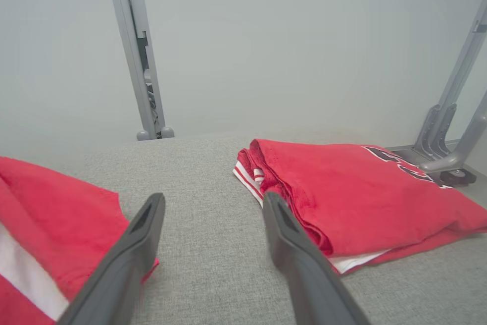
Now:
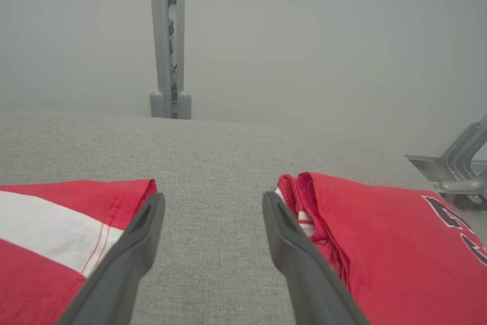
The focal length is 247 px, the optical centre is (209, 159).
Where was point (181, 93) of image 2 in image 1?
[164, 128]
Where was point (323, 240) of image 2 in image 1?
[273, 182]
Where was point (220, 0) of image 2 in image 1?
[181, 45]
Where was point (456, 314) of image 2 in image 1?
[397, 216]
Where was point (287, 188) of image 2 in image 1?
[244, 158]
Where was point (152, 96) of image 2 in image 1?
[138, 135]
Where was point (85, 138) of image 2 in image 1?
[77, 160]
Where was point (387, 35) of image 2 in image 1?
[327, 47]
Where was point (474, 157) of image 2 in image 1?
[447, 138]
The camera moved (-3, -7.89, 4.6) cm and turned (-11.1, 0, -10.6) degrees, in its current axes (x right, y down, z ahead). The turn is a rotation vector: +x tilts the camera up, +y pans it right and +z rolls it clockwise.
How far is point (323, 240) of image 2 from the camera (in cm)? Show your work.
Same point in image 1: (273, 182)
Lens distortion: small
Without the rotation = (273, 182) rotated by (11.1, 0, 10.6) degrees = (272, 146)
Parallax in y = 146 - 240 = -94 px
Pixels from centre = 146 - 159 = -13 px
Depth = (focal length * move down - pixels from centre * move ahead) / parallax = (247 * (-7.89) - (-13) * 4.6) / (-94) = (-1948.83 - (-59.8)) / (-94) = -1889.03 / (-94) = 20.1 cm
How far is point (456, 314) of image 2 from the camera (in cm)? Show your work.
Same point in image 1: (397, 216)
Lens distortion: too large to triangulate
Depth by eye ≈ 17.4 cm
